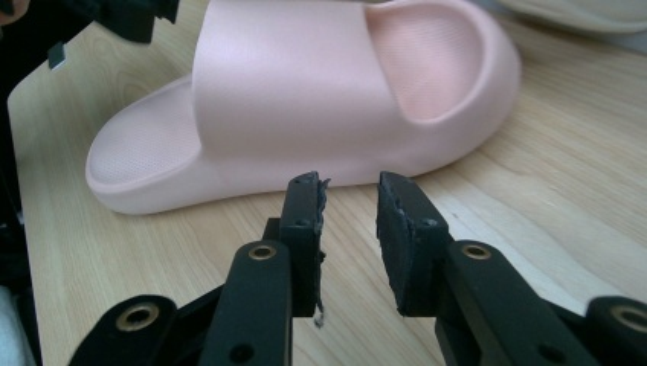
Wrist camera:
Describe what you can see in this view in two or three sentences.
A pale pink slide slipper lies on a light wood-grain tabletop, just beyond my two open black gripper jaws. Part of a beige object with a curved edge shows at the top right, and a dark mechanical-looking part is at the top left. Beyond the table's left edge, the area is mostly dark.

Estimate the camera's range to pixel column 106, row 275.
approximately 206 millimetres

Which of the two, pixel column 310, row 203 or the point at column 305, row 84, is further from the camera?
the point at column 305, row 84

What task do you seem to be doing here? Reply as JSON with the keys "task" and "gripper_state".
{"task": "possibly reaching to grasp or move the pink slipper on the table", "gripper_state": "open"}

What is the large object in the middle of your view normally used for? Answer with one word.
Wearing

